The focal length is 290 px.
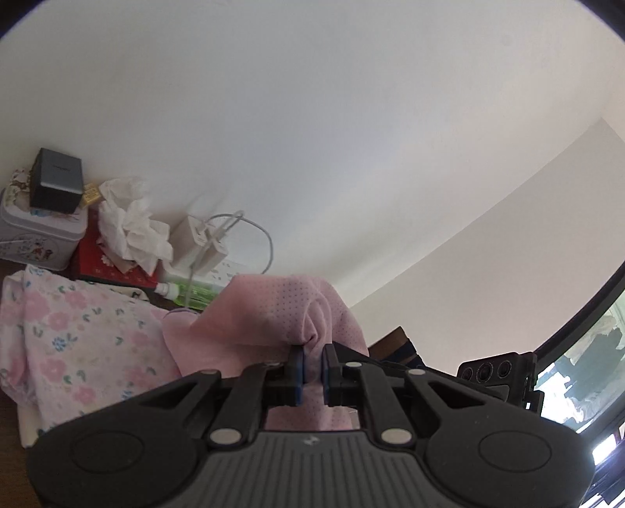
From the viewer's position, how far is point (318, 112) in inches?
12.61

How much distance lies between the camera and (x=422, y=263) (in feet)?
3.675

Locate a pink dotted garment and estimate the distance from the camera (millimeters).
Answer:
(273, 312), 134 millimeters

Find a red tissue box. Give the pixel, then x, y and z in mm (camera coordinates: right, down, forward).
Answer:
[112, 261], at (-217, -24, 263)

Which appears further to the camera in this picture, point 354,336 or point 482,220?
point 482,220

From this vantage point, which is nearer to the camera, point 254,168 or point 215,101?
point 215,101

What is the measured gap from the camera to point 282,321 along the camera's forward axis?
133mm

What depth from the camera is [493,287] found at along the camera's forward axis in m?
1.012

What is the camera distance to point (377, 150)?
430mm

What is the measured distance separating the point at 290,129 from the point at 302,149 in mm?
43

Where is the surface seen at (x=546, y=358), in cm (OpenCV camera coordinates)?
(98.2, 31.7, 89.8)

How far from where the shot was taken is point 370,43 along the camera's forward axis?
0.248 metres

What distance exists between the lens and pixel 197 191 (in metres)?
0.338

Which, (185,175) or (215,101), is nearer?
(215,101)

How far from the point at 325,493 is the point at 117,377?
0.565 ft

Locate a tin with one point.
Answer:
(39, 230)

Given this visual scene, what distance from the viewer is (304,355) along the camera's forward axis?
0.130m

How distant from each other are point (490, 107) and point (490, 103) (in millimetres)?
13

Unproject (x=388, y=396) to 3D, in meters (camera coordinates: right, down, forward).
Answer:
(0.022, 0.033, 0.078)

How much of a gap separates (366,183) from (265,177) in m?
0.207
